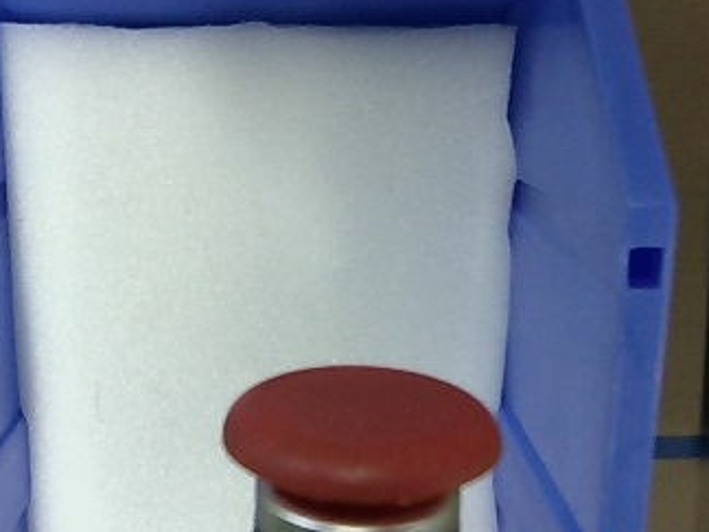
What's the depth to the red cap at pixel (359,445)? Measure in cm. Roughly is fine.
13
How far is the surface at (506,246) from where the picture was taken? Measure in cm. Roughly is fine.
35
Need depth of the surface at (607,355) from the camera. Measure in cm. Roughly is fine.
26
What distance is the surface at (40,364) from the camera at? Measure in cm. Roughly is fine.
35
